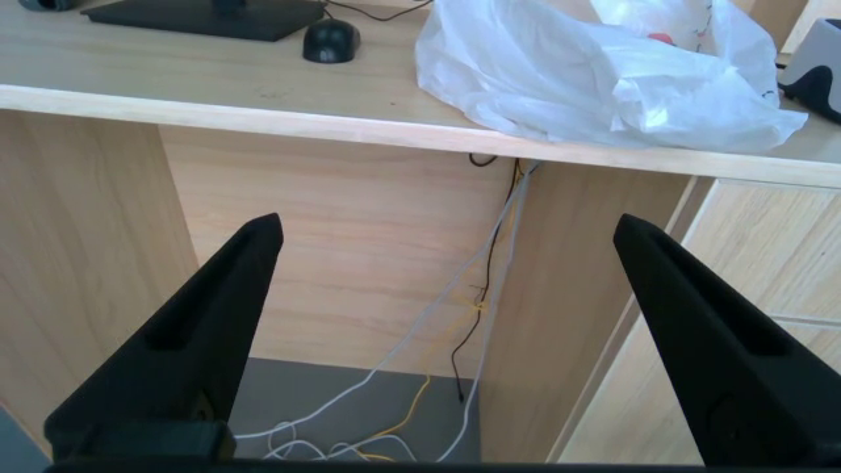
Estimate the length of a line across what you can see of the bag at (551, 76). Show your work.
Real span ≈ 28.1 cm
Endpoints: (417, 76), (775, 76)
Span in the image = 775 − 417 = 358 px
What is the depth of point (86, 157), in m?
0.724
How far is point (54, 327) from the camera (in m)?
0.708
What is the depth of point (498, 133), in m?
0.314
